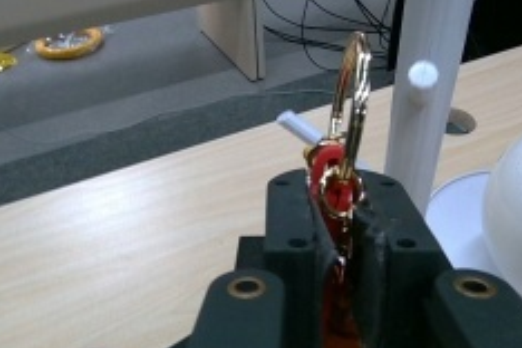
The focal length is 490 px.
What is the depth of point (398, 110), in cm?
17.2
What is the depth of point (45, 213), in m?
0.39
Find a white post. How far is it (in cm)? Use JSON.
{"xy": [422, 85], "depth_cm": 15.5}
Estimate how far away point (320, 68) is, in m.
2.01
